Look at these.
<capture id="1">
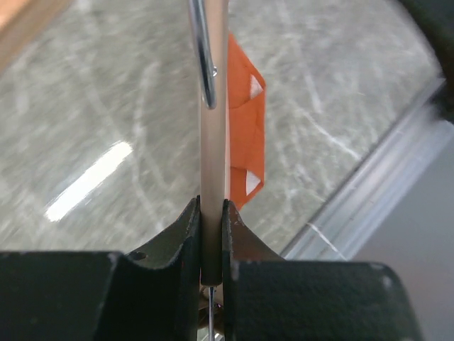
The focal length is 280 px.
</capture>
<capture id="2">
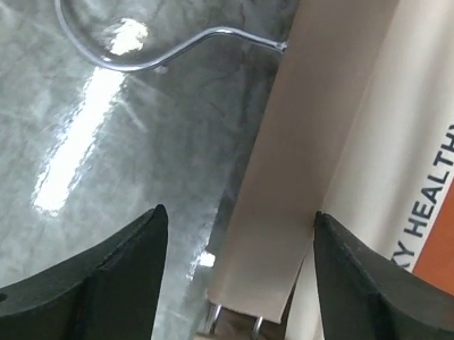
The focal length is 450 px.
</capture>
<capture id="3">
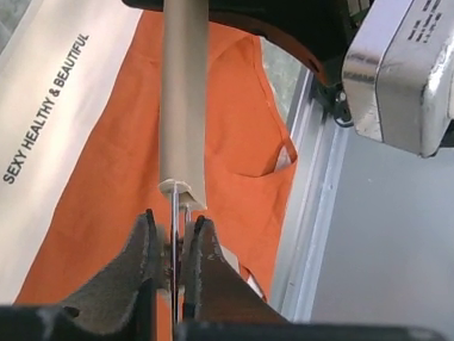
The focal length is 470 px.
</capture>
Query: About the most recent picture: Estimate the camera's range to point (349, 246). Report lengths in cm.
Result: 53.5
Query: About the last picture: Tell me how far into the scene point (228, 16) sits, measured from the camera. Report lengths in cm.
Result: 20.7
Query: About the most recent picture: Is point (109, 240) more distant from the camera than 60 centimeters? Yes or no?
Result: no
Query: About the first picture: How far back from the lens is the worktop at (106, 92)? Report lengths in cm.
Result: 34.6
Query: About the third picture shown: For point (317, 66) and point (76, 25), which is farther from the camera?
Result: point (76, 25)
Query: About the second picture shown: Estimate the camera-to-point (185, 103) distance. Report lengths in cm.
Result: 16.0
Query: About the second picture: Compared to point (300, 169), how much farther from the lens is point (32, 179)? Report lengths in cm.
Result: 2.3
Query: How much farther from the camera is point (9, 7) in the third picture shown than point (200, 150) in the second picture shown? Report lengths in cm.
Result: 14.3
